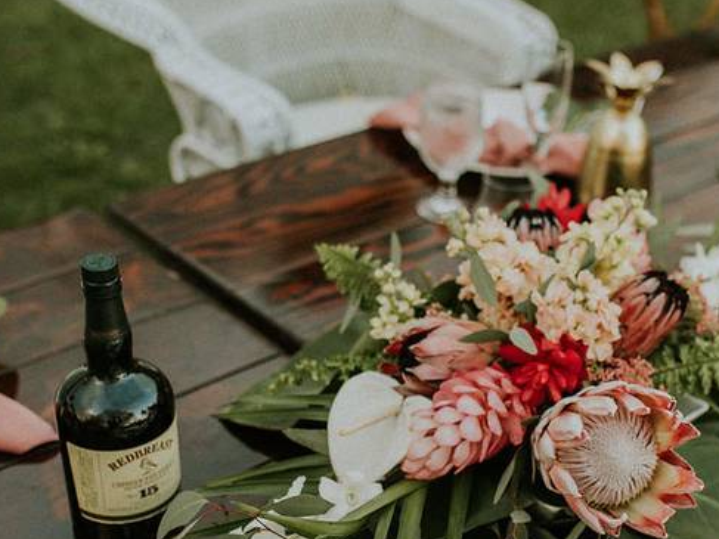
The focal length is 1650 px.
Estimate how far from the lens the dark glass bottle at pixel (x=117, y=423) is.
Roughly 1.48 m
What is the distance between the dark glass bottle at pixel (x=117, y=423) and the brass vessel at pixel (x=620, y=130), measured point to point?
Roughly 0.77 m
nearer the camera? the spot at (x=591, y=464) or the brass vessel at pixel (x=620, y=130)
The spot at (x=591, y=464)
Of the spot at (x=384, y=195) and the spot at (x=148, y=409), is the latter farther from the camera? Return a boolean.
False
distance camera the spot at (x=222, y=324)
Roughly 1.86 m
